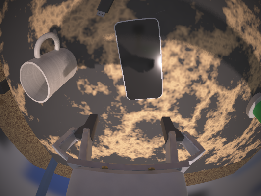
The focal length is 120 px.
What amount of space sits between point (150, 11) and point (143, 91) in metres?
0.153

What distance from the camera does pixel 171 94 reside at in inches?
9.49

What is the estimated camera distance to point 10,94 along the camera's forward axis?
135.1cm

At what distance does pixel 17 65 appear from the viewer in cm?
21.6

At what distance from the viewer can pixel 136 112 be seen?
0.274 metres

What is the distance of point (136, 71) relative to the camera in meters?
0.211

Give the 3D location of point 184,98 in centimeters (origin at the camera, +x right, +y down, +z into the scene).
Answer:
(11.9, 0.1, 24.4)

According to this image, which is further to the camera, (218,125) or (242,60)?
(218,125)

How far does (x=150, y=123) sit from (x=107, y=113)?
10.9 centimetres

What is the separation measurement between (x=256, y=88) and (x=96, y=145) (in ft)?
1.791

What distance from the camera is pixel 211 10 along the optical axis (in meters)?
0.138

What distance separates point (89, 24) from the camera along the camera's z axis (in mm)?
174

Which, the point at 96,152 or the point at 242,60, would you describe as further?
the point at 96,152

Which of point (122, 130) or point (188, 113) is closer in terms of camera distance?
point (188, 113)

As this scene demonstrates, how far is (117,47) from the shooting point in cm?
19.1

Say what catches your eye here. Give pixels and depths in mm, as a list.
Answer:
- plug (106,2): 146 mm
- phone (140,57): 197 mm
- mug (51,68): 144 mm

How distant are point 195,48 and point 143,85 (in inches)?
4.96

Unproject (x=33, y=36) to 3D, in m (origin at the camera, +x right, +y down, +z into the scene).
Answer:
(-0.218, -0.140, 0.180)
